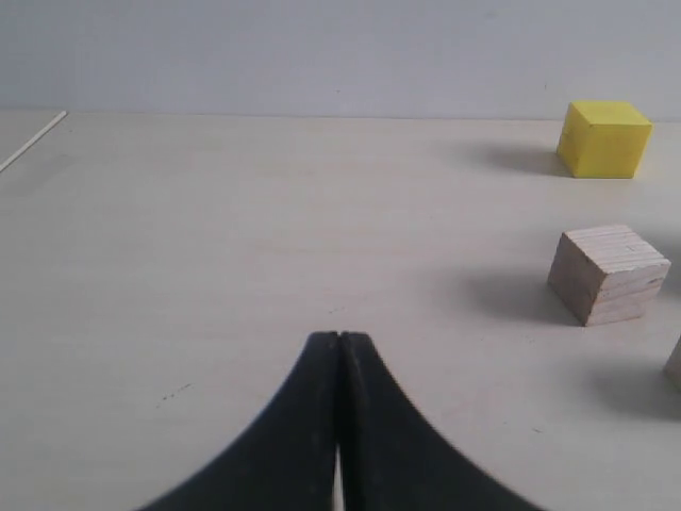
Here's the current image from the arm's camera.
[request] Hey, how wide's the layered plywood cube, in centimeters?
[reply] 7.5 cm.
